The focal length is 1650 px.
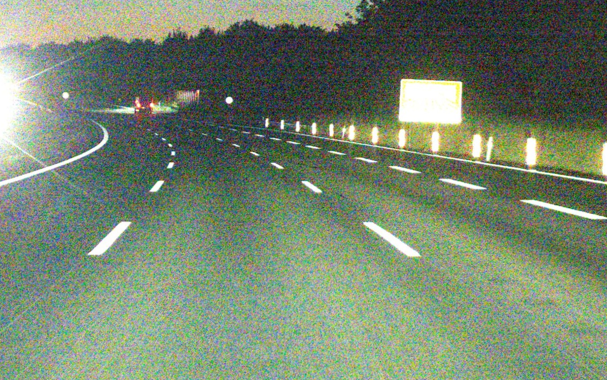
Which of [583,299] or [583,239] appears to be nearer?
[583,299]

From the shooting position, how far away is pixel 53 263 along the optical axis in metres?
17.7

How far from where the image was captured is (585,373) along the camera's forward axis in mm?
10334

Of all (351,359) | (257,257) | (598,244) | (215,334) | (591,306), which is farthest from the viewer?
(598,244)

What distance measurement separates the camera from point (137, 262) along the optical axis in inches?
708

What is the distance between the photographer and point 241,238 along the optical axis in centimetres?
2176

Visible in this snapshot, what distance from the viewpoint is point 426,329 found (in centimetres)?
1233

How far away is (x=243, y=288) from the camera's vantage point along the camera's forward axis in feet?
50.9

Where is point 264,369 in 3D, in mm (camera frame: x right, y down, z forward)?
(-246, 1117, 10385)

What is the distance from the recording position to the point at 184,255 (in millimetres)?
18898

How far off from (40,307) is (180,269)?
4047 mm

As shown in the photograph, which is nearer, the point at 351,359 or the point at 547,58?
the point at 351,359

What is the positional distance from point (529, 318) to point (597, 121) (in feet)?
181

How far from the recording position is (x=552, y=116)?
7266cm

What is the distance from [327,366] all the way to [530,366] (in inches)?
51.5

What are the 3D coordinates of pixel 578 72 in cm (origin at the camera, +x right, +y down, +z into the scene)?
(1119, -472, 6690)

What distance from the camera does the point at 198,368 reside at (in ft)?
34.0

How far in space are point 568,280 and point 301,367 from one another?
6.46 m

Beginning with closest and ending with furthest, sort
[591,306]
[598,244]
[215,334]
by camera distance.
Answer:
[215,334] < [591,306] < [598,244]

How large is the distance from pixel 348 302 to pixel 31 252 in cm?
608

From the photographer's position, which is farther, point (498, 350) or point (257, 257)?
point (257, 257)

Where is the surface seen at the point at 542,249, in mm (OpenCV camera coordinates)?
(2915, 724, 20070)

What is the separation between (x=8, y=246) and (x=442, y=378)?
11.0m
